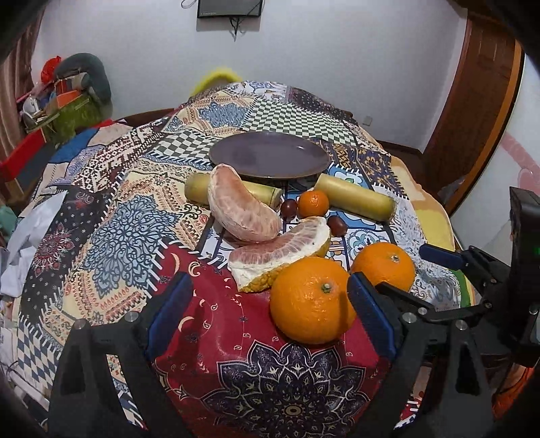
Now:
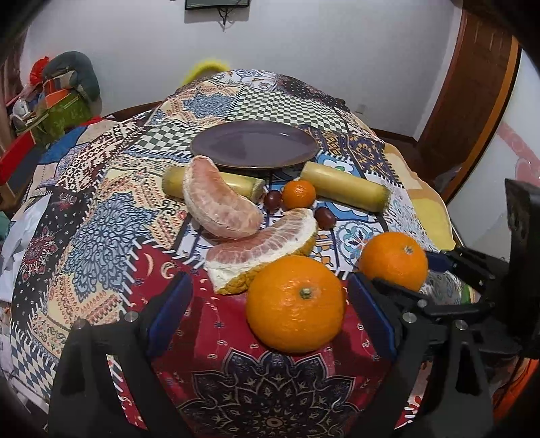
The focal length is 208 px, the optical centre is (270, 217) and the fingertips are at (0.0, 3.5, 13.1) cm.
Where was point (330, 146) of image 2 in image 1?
[341, 159]
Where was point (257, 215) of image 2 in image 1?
[276, 221]
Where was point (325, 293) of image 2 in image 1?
[342, 288]
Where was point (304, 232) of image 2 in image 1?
[319, 238]
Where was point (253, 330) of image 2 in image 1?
[276, 323]
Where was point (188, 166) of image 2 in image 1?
[211, 173]
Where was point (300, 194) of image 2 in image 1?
[315, 203]
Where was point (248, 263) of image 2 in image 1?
[270, 264]
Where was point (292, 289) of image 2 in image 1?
[314, 284]
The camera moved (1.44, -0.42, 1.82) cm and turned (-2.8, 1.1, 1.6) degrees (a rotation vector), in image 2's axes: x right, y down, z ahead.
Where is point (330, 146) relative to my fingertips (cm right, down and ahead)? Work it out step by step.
Match in image 1: (341, 159)
Lens distortion: small
With the camera's turn undone = (341, 159) rotated by (2.8, -1.1, -1.6) degrees = (336, 146)
Shift in x = 336 - 330 = 6 px, too small to triangulate
Estimated depth ≈ 32.2 cm
Right of the camera ≈ 10.0 cm
Down from the camera ≈ -11.8 cm
Offset = (right, down, depth) - fingertips = (10.0, -11.8, 32.2) - (0.0, 3.5, 13.1) = (10.0, -15.3, 19.1) cm
If I closed now, would that point be between the fingertips? no
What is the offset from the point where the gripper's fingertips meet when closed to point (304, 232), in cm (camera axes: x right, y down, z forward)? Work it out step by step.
Match in image 1: (319, 238)
Lens distortion: too large to triangulate
Estimated depth ≈ 17.8 cm
Right of the camera = (x - centre x) · depth / focal length = (304 - 270) · 17.8 / 208 = 2.9 cm
Down from the camera = (y - centre y) · depth / focal length = (232 - 217) · 17.8 / 208 = 1.3 cm
Offset = (right, down, depth) - fingertips = (2.9, 1.3, 17.8) - (0.0, 3.5, 13.1) = (2.9, -2.2, 4.7) cm
If I closed now, would that point be between the fingertips? no
